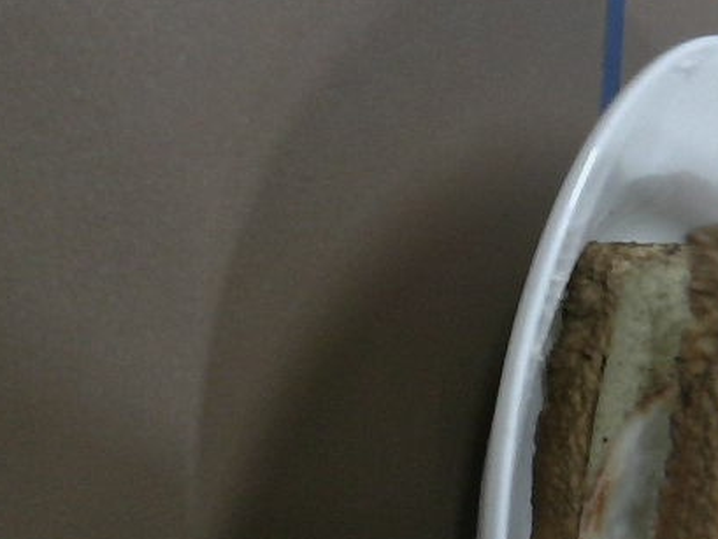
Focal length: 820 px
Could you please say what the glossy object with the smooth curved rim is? It is a dish or plate.
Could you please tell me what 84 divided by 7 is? It is 12.
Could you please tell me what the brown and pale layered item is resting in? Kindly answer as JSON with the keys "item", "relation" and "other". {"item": "brown and pale layered item", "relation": "in", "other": "white dish"}
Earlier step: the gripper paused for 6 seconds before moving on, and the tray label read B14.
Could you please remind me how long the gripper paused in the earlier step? The gripper paused for 6 seconds.
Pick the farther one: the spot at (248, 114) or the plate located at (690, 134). the plate located at (690, 134)
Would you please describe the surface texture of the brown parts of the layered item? The brown parts look rough and bumpy.
